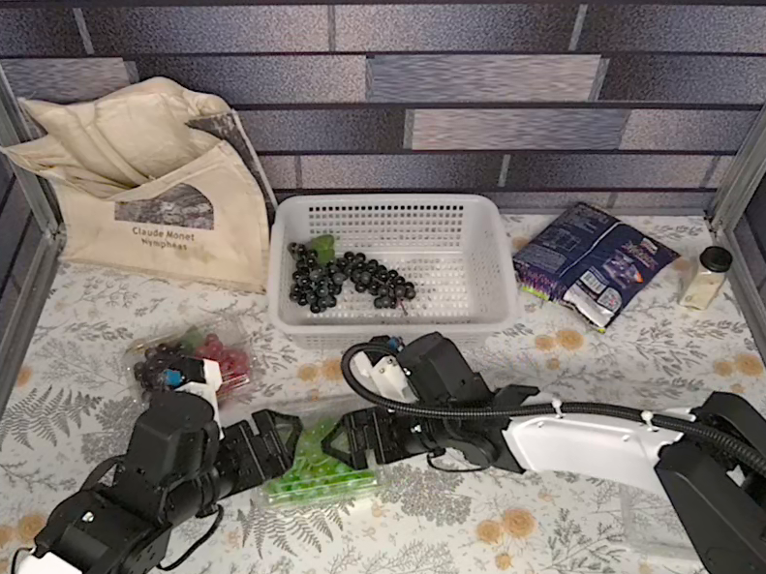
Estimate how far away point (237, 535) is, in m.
0.884
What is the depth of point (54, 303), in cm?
111.6
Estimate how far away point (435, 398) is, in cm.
74.9
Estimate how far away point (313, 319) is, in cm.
109.2
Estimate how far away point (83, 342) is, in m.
1.070
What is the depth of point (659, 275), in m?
1.145
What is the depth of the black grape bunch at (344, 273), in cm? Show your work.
Edge pixels: (289, 273), (399, 273)
Real size ≈ 17.6 cm
Size in pixels = 399 - 289 = 110 px
Focal length ≈ 700 px
Distance from the camera = focal length * real size / size in pixels = 700 * 17.6 / 110 = 112.0 cm
